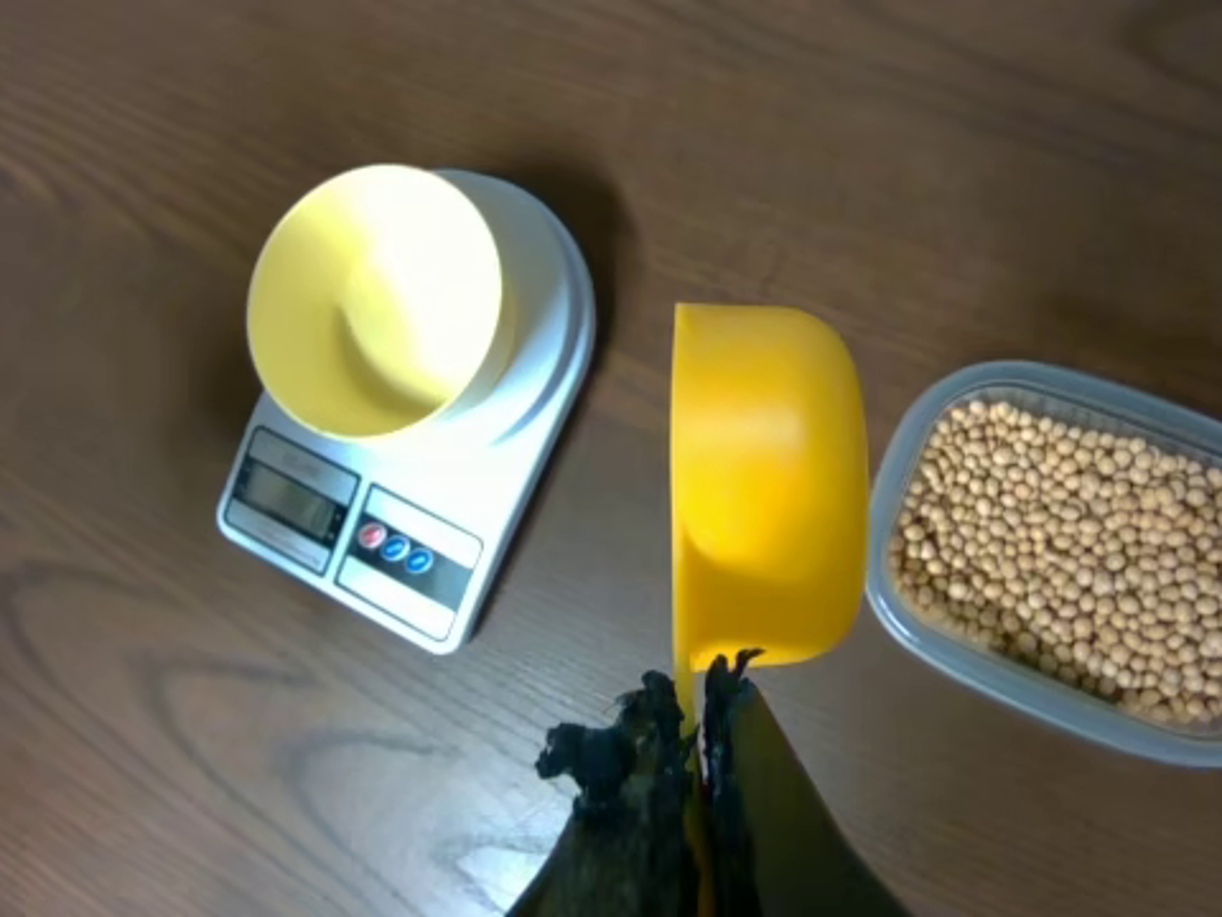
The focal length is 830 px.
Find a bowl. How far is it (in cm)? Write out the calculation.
Location: (1060, 393)
Endpoints: (1047, 722), (1174, 405)
Size in the image = sqrt((1174 - 1047)^2 + (722 - 405)^2) = 341 px
Real size ≈ 12.2 cm
Distance = focal length * real size / size in the image = 830 * 12.2 / 341 = 29.7 cm
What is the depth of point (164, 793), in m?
0.432
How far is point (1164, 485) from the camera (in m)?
0.303
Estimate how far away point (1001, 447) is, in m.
0.326
